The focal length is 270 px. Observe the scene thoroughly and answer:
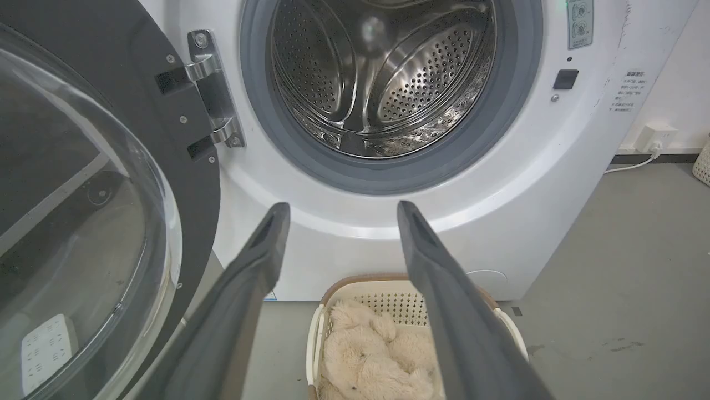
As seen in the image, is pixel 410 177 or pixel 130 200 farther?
pixel 410 177

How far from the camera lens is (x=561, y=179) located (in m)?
0.365

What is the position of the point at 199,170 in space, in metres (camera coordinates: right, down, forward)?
(-0.174, -0.026, 0.309)

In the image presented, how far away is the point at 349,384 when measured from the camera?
1.214 feet

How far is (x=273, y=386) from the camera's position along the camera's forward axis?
49.5cm

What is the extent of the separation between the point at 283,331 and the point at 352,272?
212 millimetres

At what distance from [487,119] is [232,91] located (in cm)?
32.6

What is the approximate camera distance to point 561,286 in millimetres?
616

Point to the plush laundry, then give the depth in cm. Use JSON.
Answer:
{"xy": [371, 361], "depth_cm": 37.9}

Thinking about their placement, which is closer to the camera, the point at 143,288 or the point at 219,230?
the point at 143,288

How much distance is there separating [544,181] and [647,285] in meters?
0.540

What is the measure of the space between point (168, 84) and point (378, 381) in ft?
1.424

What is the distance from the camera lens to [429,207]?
1.414 feet

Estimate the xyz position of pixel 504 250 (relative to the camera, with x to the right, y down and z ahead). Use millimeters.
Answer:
(263, 100, 461)

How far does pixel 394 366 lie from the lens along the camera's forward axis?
0.374 meters

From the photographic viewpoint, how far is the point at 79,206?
9.05 inches

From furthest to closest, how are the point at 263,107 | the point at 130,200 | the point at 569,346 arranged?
the point at 569,346 → the point at 263,107 → the point at 130,200

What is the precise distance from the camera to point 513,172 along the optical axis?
38.3 centimetres
